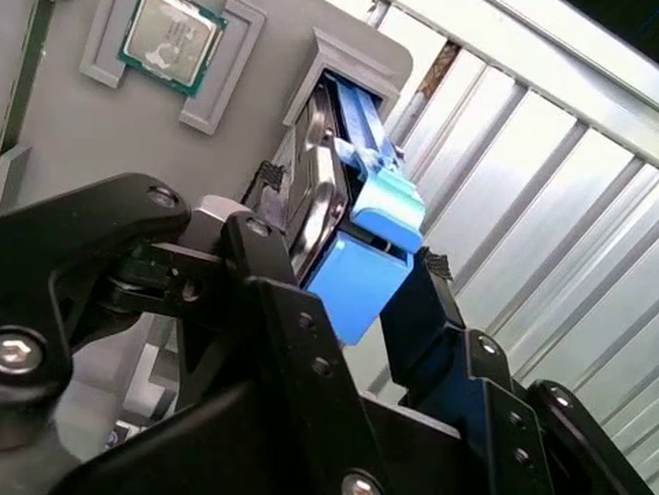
Give me the range from the camera to the point at (78, 279). 8.5 centimetres
Estimate how far from the lens the point at (62, 249) is. 8.1 centimetres
Ranking the point at (520, 93) and the point at (140, 457) by distance from the camera, which comes out farther? the point at (520, 93)
